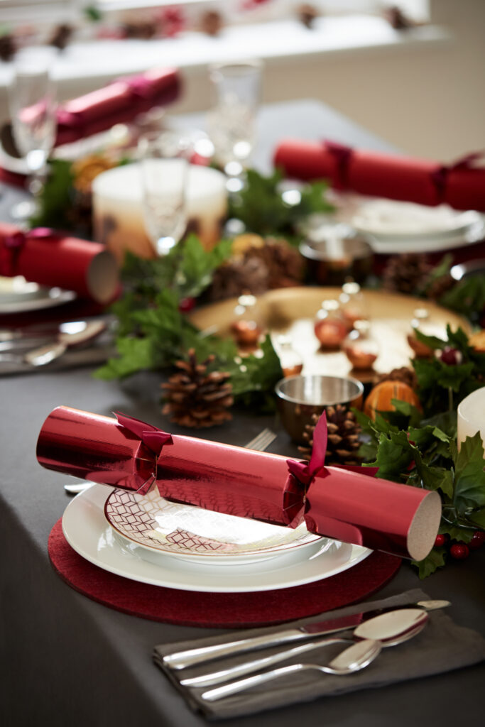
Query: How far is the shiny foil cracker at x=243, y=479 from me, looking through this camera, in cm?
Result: That's 115.7 centimeters.
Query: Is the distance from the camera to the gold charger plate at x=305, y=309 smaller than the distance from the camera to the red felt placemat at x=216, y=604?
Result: No
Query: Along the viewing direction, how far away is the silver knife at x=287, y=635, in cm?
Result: The depth is 107.1 centimeters.
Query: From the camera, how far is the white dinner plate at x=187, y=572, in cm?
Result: 115.2 centimeters from the camera.
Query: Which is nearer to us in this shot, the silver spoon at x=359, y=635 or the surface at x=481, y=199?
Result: Closer: the silver spoon at x=359, y=635
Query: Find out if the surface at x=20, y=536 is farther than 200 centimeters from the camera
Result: No
